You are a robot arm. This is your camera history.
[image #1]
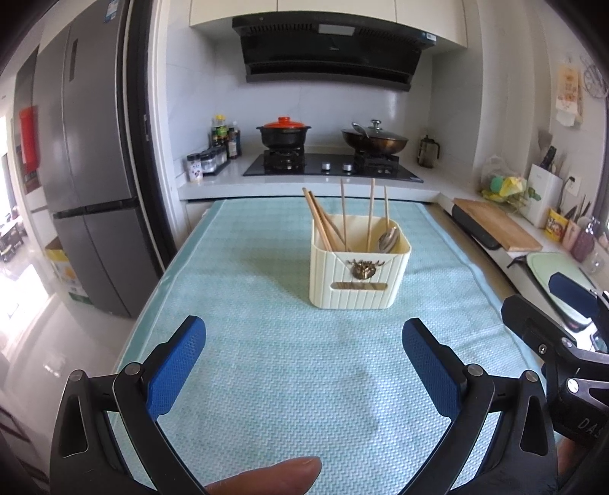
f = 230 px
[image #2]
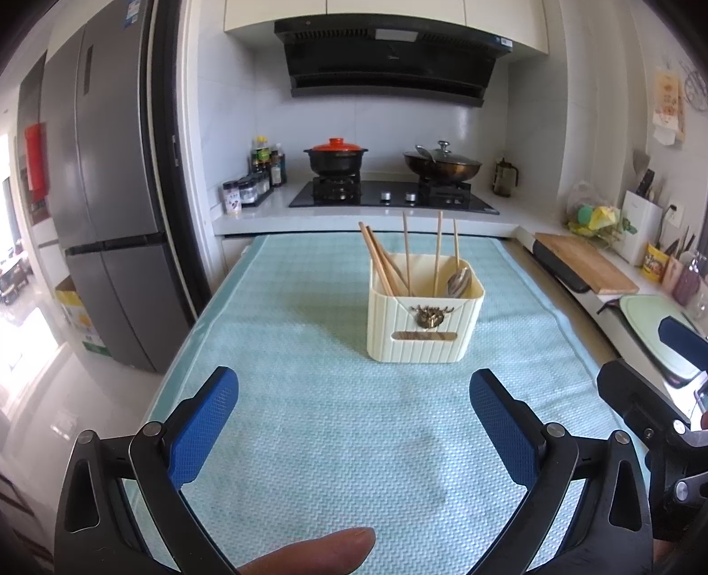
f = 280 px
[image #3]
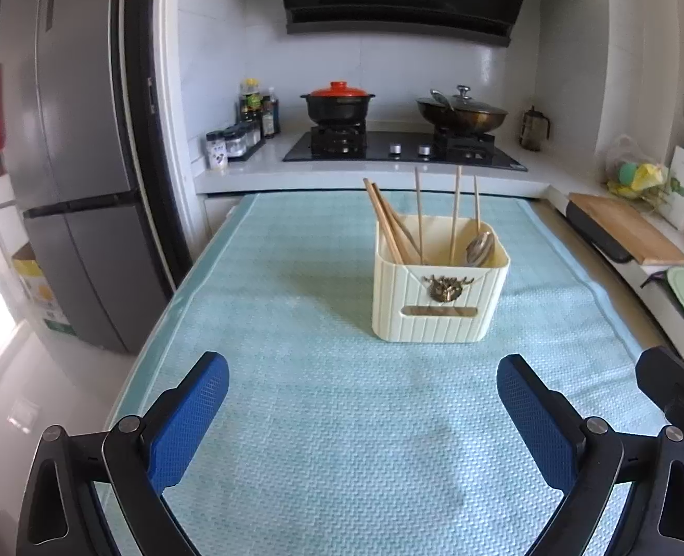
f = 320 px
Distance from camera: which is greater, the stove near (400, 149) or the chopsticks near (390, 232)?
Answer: stove
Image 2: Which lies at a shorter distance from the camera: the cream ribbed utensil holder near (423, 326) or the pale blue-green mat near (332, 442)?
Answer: pale blue-green mat
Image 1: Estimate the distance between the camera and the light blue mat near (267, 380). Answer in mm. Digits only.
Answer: 296
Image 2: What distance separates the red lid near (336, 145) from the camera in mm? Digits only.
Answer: 946
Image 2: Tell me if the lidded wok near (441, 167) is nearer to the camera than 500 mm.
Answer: No
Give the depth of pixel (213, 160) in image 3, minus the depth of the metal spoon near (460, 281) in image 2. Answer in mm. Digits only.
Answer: 421
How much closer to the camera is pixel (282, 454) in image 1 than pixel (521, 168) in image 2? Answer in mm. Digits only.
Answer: 833
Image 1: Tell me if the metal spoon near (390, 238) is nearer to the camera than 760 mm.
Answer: Yes
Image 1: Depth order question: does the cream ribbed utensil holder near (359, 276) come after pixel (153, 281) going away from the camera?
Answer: No
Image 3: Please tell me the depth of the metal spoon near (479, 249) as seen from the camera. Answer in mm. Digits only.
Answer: 402
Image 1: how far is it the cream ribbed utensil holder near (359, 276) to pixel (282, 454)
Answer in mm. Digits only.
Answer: 280
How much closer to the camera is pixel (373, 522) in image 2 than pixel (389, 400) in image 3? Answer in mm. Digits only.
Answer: 133
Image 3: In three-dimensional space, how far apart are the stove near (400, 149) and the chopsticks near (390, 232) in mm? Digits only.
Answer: 565
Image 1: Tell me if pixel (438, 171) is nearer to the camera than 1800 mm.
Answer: Yes
